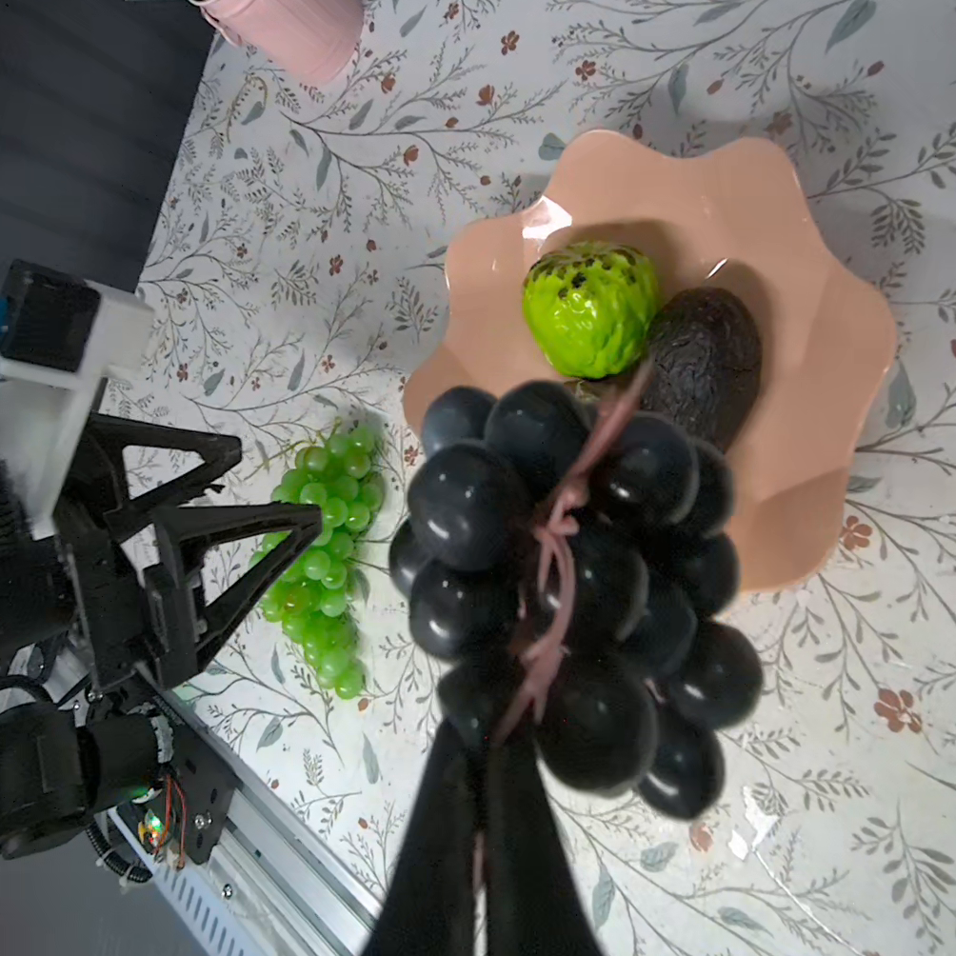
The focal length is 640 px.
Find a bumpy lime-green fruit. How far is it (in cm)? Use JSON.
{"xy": [590, 285], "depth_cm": 32.9}
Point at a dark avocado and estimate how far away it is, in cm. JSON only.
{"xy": [705, 351], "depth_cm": 30.7}
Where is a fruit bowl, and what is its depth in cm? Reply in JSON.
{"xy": [711, 213], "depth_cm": 34.4}
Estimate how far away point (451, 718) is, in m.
0.090
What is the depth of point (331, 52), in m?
0.560
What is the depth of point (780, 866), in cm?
31.0
